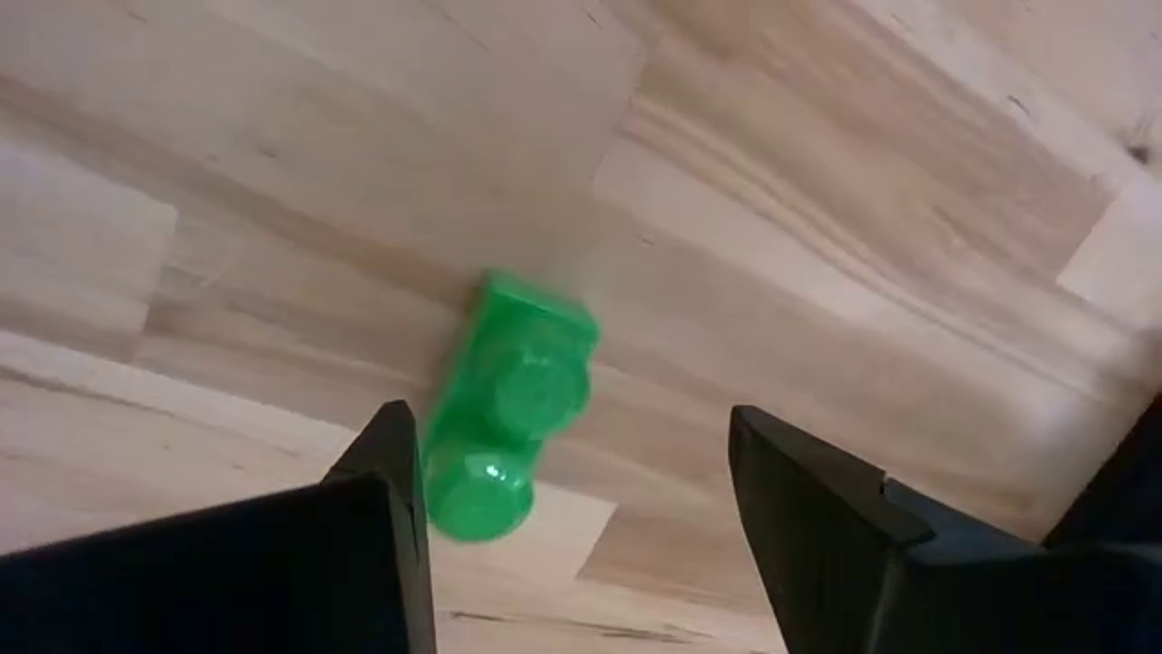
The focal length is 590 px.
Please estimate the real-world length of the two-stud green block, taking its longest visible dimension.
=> I'd guess 7.0 centimetres.
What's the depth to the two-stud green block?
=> Roughly 13.5 centimetres.
